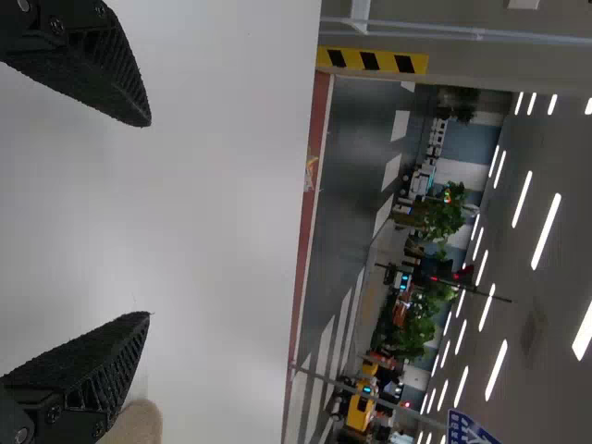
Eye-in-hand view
Question: distance from camera to the point at column 221, row 185? Answer in metres. Number only.
Answer: 0.37

Question: whats closer to the camera the point at column 214, row 121 or the point at column 524, row 280
Answer: point at column 214, row 121

Question: I need to know which of the point at column 335, row 143 and the point at column 176, row 143 is farther from the camera.
Answer: point at column 335, row 143

Question: Work out how much farther the point at column 538, row 237 lies from the camera than the point at column 345, row 192 does. Answer in metres. Number only.
Answer: 1.39

